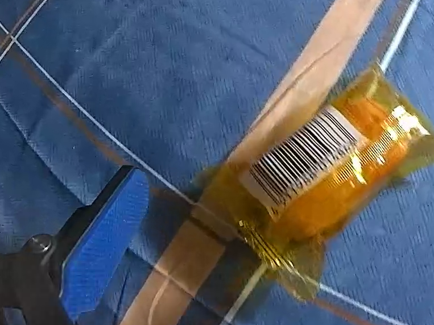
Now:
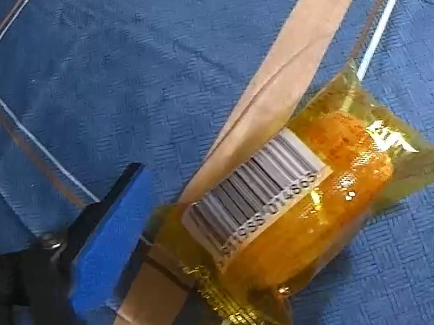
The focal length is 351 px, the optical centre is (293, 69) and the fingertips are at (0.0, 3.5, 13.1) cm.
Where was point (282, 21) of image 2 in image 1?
[318, 21]
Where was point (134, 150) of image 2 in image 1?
[181, 120]
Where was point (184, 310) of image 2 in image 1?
[220, 264]
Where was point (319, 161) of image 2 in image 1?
[358, 133]
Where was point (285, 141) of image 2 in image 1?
[330, 115]
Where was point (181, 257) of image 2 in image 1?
[231, 211]
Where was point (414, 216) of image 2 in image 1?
[417, 190]
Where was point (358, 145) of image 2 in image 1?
[386, 123]
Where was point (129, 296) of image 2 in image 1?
[167, 252]
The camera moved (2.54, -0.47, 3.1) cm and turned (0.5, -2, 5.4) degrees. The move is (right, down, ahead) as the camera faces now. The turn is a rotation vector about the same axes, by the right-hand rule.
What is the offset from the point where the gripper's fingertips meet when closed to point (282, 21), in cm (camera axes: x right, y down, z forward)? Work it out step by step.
Match in image 1: (318, 21)
Lens distortion: small
Corrected for the turn = (318, 21) rotated by (-0.5, 2, -5.4) degrees = (326, 21)
Parallax in x = 326 - 282 = 44 px
Pixels from centre = 326 - 293 = 33 px
Depth = (focal length * move right - pixels from centre * move ahead) / parallax = (351 * 2.54 - 33 * 3.1) / 44 = (891.54 - 102.3) / 44 = 789.24 / 44 = 17.9 cm
Right of the camera = (x - centre x) * depth / focal length = (282 - 293) * 17.9 / 351 = -0.6 cm
Down from the camera = (y - centre y) * depth / focal length = (21 - 69) * 17.9 / 351 = -2.4 cm
Offset = (right, down, depth) - fingertips = (-0.6, -2.4, 17.9) - (0.0, 3.5, 13.1) = (-0.6, -5.9, 4.8) cm
Between the fingers? no
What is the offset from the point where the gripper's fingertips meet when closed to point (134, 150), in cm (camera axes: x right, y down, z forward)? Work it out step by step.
Match in image 1: (181, 120)
Lens distortion: too large to triangulate
Estimated depth: about 15.3 cm
Right of the camera: about -7.7 cm
Down from the camera: about 3.9 cm
Offset = (right, down, depth) - fingertips = (-7.7, 3.9, 15.3) - (0.0, 3.5, 13.1) = (-7.7, 0.4, 2.2) cm
Between the fingers? no
